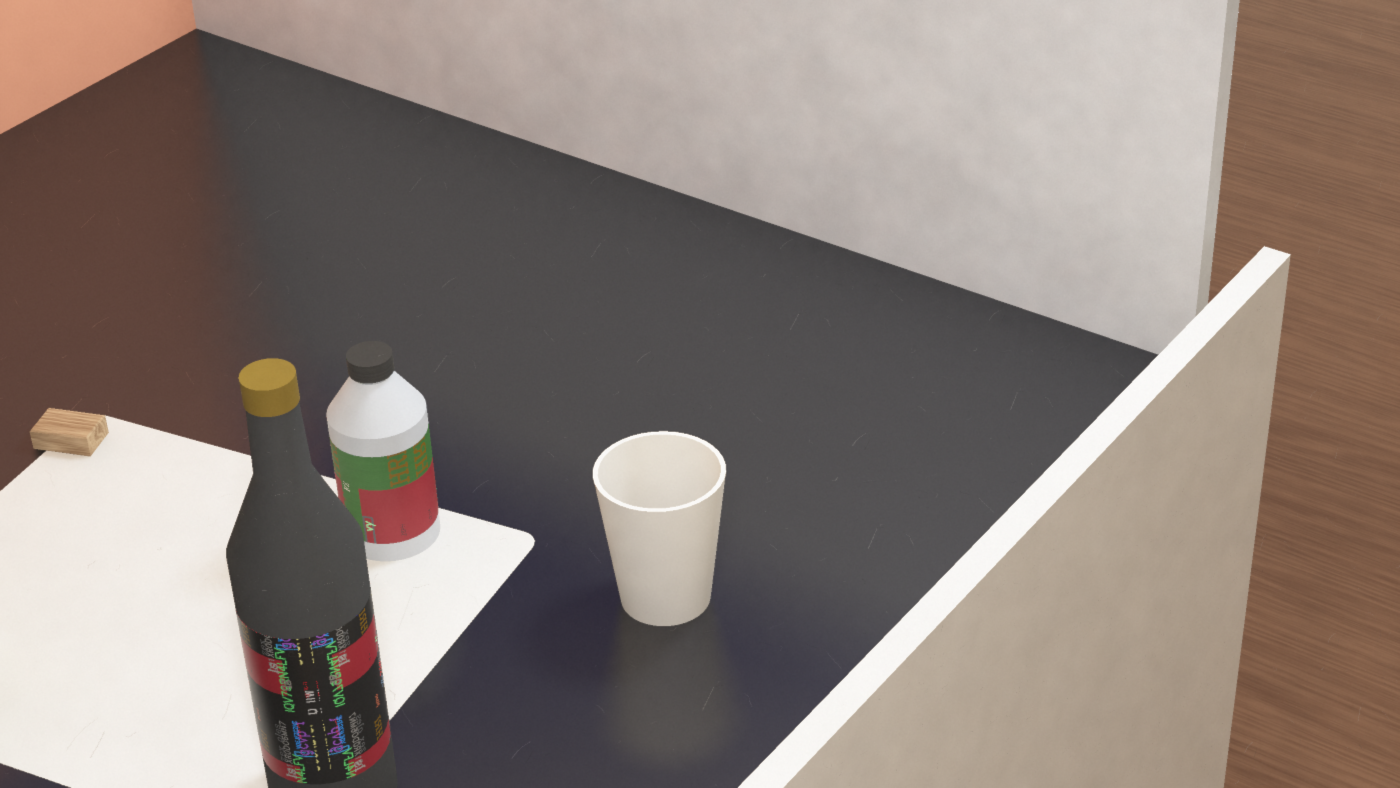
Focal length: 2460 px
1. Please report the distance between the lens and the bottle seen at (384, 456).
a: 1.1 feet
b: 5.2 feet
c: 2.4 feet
b: 5.2 feet
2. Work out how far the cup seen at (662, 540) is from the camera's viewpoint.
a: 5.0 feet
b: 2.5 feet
a: 5.0 feet
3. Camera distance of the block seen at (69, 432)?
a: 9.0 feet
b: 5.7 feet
b: 5.7 feet
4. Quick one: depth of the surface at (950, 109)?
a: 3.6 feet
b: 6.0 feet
b: 6.0 feet
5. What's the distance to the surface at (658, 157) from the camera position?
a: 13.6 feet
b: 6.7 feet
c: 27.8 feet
b: 6.7 feet
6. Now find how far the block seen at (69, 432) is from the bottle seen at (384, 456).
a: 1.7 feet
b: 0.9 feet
b: 0.9 feet
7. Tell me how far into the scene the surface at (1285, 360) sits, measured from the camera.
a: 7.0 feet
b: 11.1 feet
b: 11.1 feet
